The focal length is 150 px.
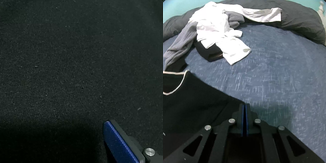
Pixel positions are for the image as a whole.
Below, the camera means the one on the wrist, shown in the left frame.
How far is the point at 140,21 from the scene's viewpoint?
8.47 inches

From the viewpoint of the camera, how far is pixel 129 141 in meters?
0.085

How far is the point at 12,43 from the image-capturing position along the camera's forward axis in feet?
0.376

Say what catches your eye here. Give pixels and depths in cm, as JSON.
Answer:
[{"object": "black sweater", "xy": [53, 44], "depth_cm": 12.9}]

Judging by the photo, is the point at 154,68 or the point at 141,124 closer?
the point at 141,124

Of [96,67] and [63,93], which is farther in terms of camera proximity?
[96,67]

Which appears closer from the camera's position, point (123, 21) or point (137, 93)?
point (137, 93)

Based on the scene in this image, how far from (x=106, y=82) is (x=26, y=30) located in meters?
0.086

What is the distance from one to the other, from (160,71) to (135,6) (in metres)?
0.134

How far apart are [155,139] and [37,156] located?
0.110 metres

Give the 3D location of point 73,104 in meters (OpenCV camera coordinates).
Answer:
(-0.006, 0.017, 0.112)

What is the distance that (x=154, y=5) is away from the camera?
282 mm

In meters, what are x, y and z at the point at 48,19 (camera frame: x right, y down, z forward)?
(-0.031, -0.063, 0.140)

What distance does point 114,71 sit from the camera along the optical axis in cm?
14.2

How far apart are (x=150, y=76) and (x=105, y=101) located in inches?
2.92

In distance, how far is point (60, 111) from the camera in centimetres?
10.6

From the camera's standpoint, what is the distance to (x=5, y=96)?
0.096 m

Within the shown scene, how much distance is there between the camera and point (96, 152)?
0.104 m
